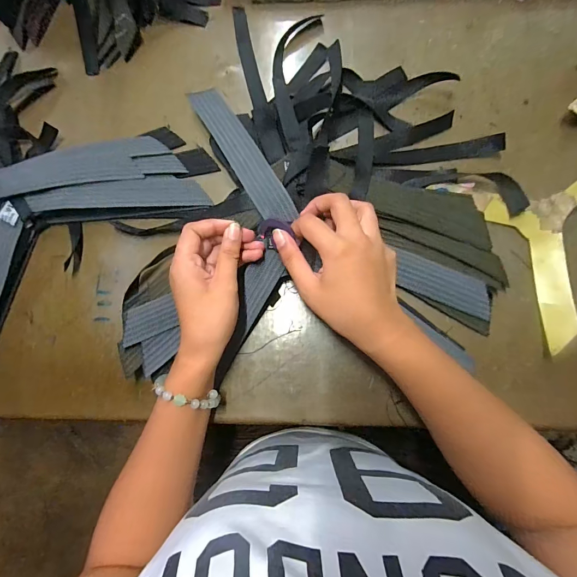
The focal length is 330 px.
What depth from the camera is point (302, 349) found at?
33.6 cm

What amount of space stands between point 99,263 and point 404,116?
1.210ft

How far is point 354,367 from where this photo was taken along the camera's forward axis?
329 millimetres

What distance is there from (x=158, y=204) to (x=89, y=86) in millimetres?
186

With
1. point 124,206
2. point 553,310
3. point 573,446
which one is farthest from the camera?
point 573,446

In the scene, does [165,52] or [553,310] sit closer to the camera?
[553,310]

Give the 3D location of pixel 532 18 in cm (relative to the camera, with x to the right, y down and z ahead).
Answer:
(26.3, -29.0, 38.2)

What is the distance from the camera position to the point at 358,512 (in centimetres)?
21.9

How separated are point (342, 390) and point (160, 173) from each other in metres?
0.30

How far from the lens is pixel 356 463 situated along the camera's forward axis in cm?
29.9

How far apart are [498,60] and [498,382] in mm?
334

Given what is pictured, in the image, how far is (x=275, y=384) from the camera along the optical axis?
0.33m

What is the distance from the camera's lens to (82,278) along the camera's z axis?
0.36 m

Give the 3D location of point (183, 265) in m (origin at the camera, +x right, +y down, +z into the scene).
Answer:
(-0.087, -0.019, 0.274)

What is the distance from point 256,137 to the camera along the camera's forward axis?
0.35 m

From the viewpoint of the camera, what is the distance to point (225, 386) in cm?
33.6

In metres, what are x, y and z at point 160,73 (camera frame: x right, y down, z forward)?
(-0.153, -0.254, 0.399)

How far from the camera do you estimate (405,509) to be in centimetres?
22.2

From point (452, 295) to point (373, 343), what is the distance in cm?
11.6

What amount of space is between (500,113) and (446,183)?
0.327 ft

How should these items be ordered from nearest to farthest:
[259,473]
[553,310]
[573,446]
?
[259,473] → [553,310] → [573,446]

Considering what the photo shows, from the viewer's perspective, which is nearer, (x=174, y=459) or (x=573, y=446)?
(x=174, y=459)

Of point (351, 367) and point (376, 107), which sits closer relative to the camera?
point (351, 367)
